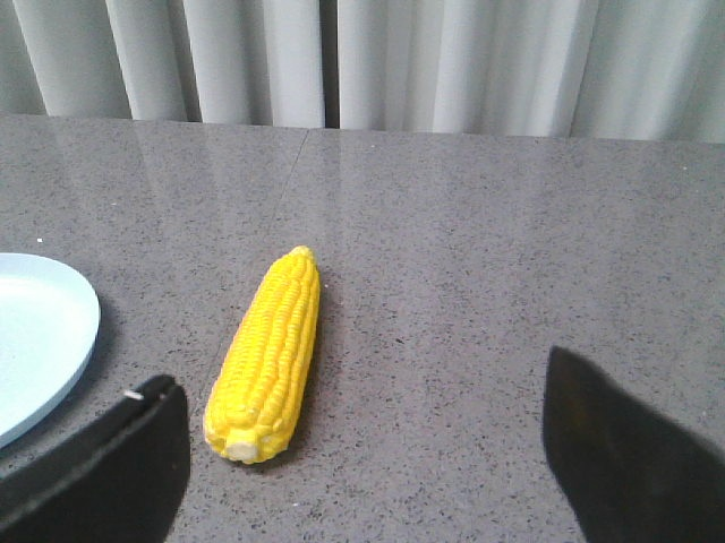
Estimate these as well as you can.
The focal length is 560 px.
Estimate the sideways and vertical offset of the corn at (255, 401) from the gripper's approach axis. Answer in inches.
2.3 in to the left; 3.9 in down.

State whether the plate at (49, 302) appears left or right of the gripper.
Left.

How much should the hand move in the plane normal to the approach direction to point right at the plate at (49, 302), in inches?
9.1 in to the left; 4.0 in down.

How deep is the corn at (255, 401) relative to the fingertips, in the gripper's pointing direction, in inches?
About 5.7 in.

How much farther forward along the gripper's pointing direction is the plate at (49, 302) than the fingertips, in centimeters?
About 27.2 cm.

